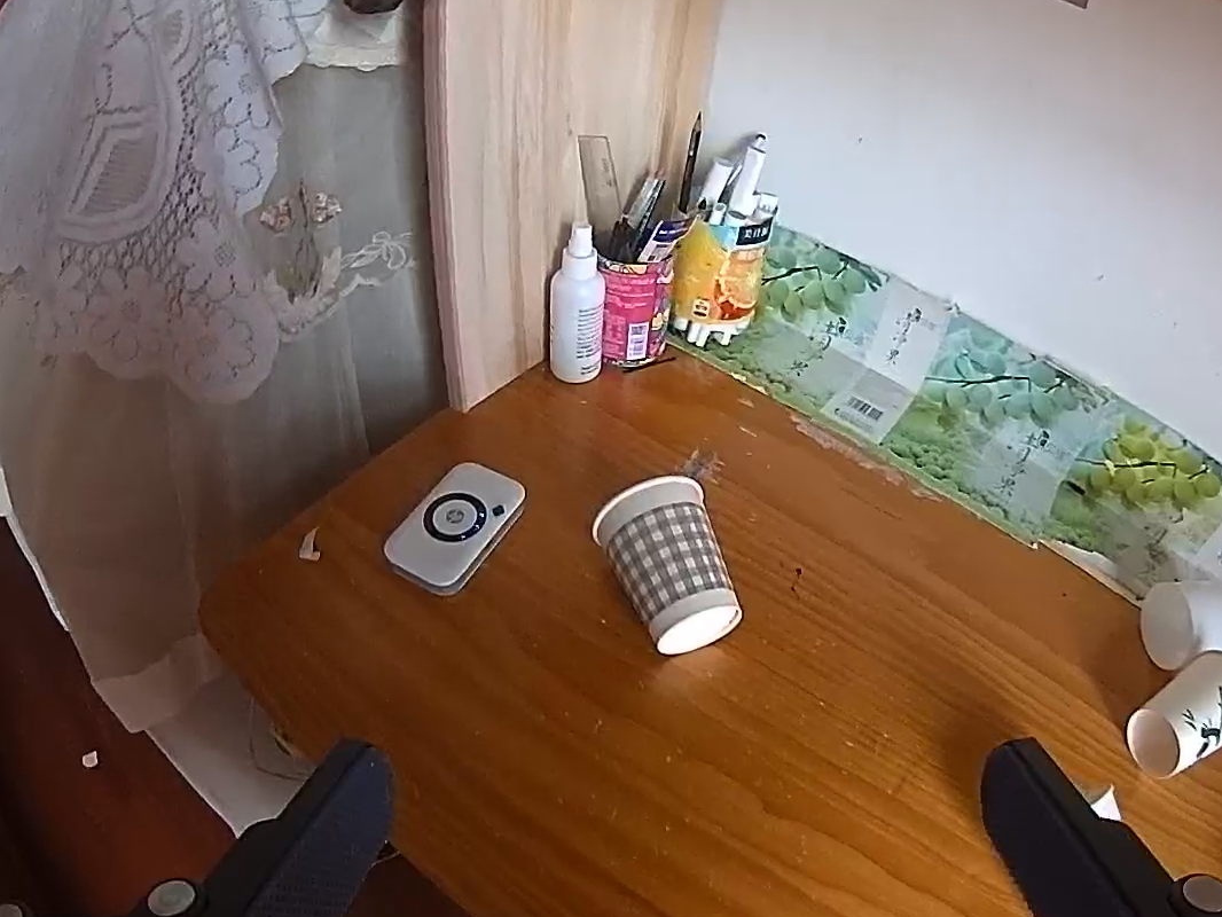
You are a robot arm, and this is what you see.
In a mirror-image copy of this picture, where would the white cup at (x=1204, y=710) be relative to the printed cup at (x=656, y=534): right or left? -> left
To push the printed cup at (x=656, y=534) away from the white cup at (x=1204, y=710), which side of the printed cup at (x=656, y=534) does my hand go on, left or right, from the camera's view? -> right
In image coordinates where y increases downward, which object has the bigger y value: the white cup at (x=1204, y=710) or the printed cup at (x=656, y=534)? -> the white cup
